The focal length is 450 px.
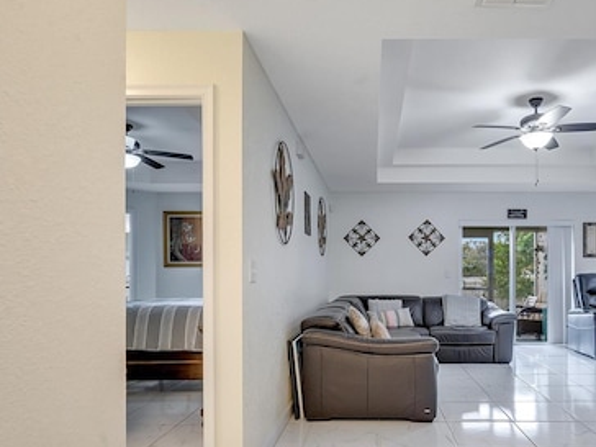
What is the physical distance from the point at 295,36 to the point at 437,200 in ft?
17.4

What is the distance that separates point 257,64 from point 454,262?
5300 mm

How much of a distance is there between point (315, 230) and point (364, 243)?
6.74 feet

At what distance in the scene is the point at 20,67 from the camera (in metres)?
0.95

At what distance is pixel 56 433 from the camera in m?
0.95

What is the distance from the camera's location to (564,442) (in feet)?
9.00

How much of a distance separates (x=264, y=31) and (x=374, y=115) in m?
1.47

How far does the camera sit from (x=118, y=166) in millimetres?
1258

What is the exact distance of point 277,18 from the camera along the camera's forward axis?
2477mm

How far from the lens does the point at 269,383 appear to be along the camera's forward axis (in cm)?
304

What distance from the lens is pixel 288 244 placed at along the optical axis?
3846mm

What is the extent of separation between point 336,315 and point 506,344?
286 centimetres

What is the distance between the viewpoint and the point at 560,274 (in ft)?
22.9

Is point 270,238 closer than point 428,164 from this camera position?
Yes

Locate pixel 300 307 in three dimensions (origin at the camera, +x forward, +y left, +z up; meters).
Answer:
(4.45, -0.05, -0.83)

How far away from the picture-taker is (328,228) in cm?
736

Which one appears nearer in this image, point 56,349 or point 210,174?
point 56,349

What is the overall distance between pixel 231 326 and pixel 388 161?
422cm

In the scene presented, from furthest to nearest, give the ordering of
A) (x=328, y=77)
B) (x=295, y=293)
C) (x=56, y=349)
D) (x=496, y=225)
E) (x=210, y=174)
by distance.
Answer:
(x=496, y=225) → (x=295, y=293) → (x=328, y=77) → (x=210, y=174) → (x=56, y=349)

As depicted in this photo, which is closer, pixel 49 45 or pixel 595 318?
pixel 49 45

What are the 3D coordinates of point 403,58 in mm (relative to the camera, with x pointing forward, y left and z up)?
(3099, -732, 1101)

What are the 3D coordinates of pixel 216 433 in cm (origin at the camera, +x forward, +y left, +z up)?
(246, 42, -114)

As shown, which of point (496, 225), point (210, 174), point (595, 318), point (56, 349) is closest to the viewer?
point (56, 349)
